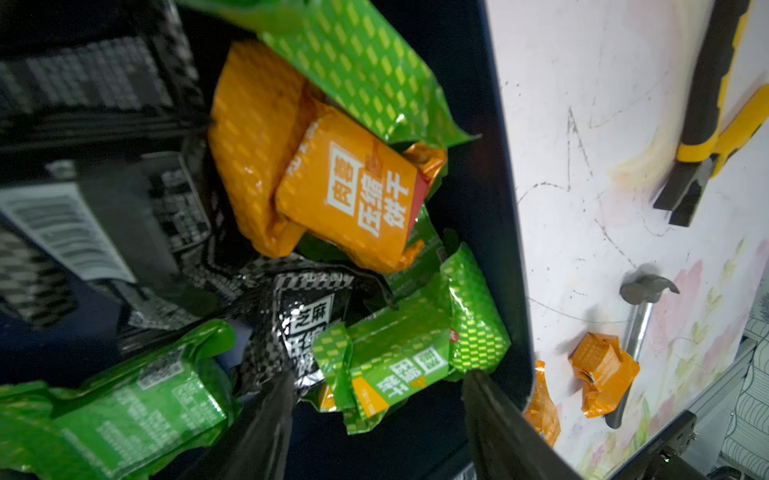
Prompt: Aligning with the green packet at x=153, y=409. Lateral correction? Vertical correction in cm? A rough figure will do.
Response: Left 8 cm, down 0 cm.

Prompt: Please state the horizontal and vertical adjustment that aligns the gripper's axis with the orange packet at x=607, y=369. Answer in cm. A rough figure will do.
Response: Right 20 cm, down 12 cm.

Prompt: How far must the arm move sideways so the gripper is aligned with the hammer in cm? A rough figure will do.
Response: Right 23 cm.

